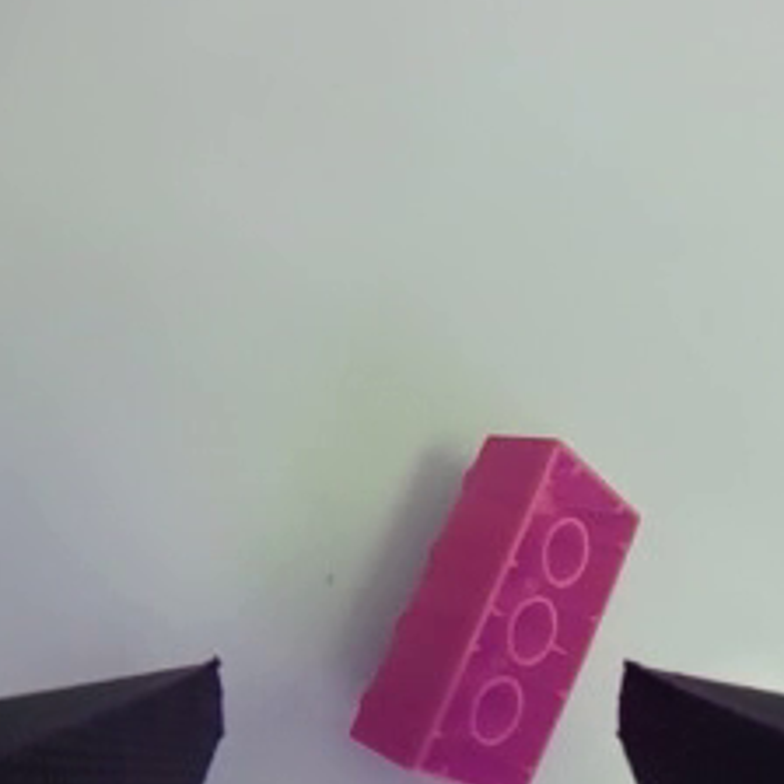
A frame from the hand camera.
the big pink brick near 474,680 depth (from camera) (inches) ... 5.6
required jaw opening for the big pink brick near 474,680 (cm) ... 3.4
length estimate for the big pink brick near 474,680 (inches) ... 2.5
